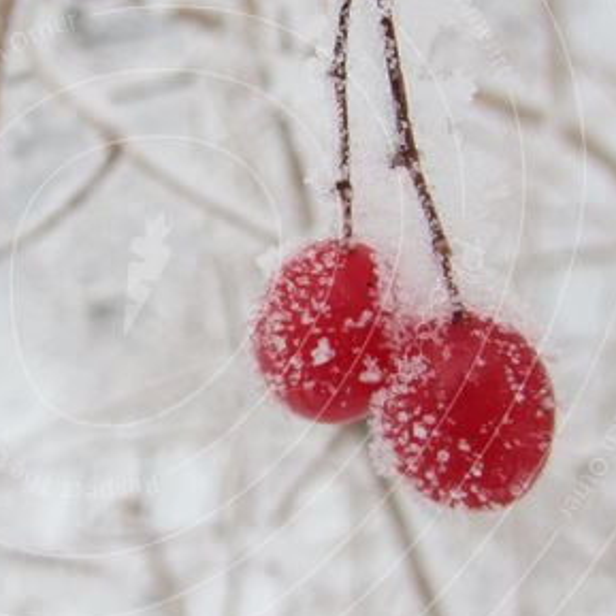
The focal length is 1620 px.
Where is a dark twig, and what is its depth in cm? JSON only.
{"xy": [342, 92], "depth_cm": 7.7}
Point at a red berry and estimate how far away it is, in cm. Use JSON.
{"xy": [467, 410], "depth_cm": 8.0}
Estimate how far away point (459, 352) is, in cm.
8.0
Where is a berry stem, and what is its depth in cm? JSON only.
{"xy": [406, 114], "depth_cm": 7.3}
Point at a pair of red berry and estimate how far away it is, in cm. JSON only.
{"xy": [408, 376], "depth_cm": 8.1}
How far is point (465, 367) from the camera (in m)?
0.080
